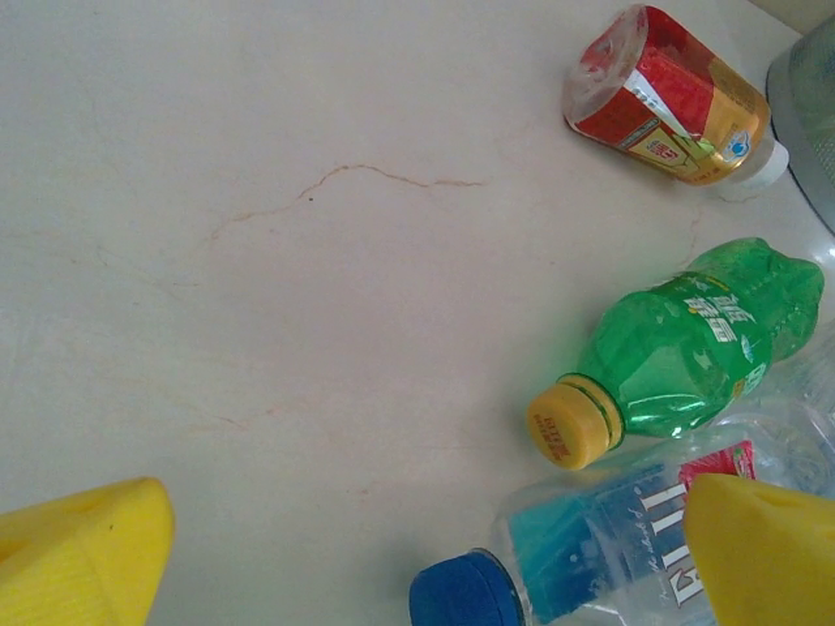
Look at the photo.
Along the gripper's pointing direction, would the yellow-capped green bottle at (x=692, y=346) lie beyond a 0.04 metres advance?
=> Yep
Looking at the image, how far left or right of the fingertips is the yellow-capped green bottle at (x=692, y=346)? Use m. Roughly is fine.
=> 0.10 to the right
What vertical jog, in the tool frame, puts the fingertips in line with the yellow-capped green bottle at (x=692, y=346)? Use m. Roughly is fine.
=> 0.02 down
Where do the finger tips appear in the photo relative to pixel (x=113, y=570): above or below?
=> Above
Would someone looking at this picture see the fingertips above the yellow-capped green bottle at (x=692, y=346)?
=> Nope
